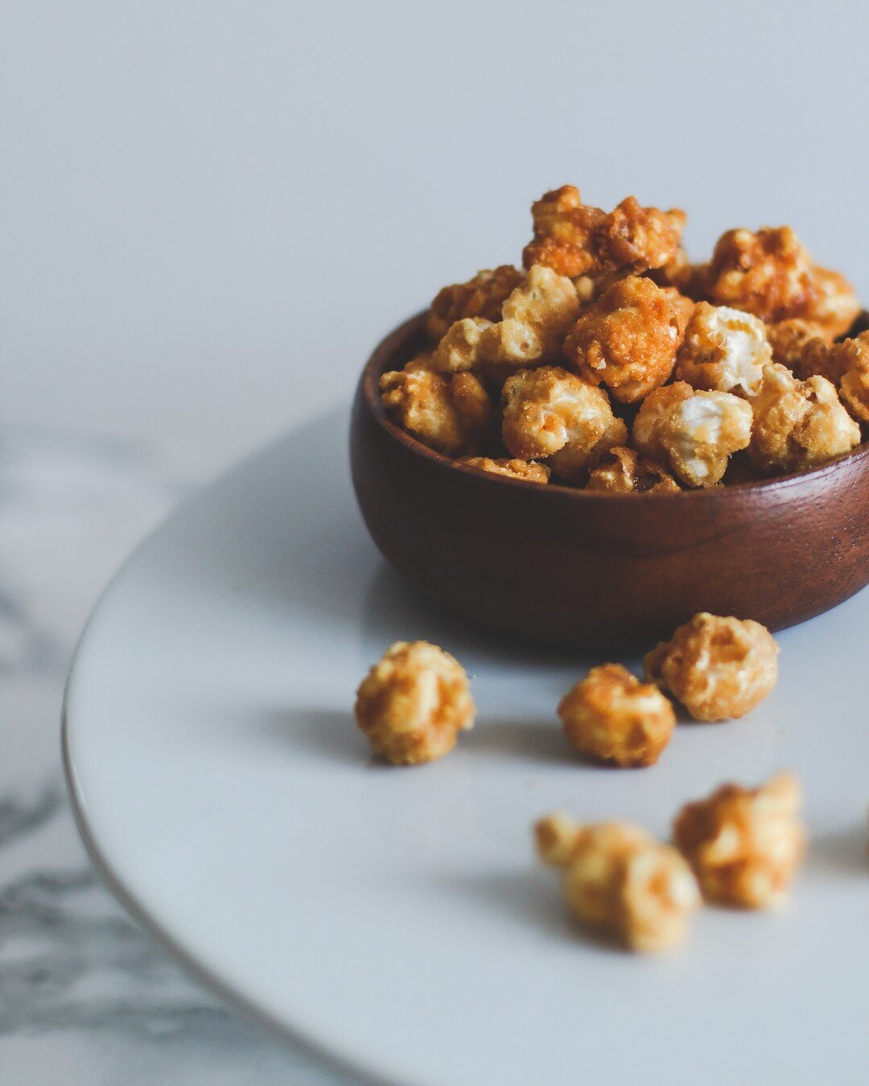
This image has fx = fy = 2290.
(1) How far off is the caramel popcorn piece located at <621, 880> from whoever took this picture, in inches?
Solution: 16.2 in
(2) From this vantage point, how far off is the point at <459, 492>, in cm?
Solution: 46.9 cm
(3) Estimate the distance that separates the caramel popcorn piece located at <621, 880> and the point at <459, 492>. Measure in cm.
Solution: 9.6 cm
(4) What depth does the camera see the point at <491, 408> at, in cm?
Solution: 49.8 cm
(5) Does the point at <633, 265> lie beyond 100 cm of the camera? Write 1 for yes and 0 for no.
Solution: 0
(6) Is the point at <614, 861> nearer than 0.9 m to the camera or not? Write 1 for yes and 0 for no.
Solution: 1
